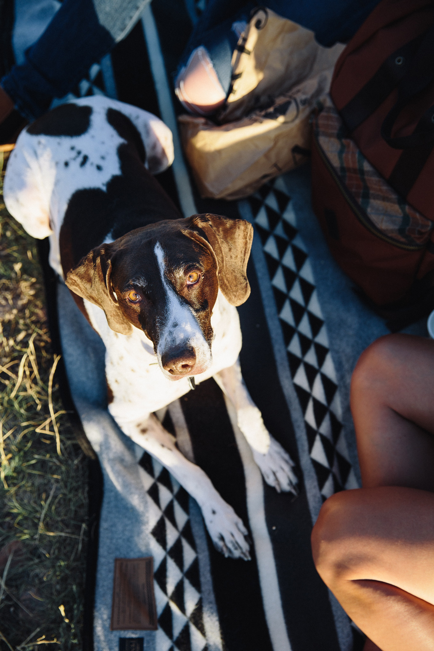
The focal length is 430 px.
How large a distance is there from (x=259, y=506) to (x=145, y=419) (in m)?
0.86

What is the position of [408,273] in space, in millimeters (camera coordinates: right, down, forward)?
(1161, -317, 2623)

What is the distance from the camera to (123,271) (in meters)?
1.90

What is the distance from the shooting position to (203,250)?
77.2 inches

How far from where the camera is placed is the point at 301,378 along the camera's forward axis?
9.53ft

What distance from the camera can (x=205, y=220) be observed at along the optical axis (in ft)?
6.45

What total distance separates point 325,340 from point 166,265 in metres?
1.56

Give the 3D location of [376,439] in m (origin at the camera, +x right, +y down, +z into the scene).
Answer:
(0.76, 0.54, 2.07)

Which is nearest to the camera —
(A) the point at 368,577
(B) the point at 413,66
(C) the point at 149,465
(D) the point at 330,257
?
(A) the point at 368,577

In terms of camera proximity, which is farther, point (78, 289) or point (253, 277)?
point (253, 277)

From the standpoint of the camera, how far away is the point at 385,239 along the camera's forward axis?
253cm

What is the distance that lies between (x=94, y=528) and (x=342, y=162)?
8.88 feet

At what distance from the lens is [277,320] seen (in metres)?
3.08

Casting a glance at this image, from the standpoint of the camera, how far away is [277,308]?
3113mm

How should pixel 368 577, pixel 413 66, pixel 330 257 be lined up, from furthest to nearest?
pixel 330 257 → pixel 413 66 → pixel 368 577

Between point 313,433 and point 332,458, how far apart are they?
185mm

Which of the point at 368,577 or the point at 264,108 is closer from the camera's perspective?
the point at 368,577

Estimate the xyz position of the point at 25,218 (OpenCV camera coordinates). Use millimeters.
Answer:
(-1284, -719, 2908)

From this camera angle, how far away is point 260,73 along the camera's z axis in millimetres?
2928

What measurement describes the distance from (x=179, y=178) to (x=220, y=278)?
174 cm

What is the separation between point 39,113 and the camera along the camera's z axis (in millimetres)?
3283

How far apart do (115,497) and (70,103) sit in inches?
100

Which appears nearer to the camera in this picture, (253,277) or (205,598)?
(205,598)
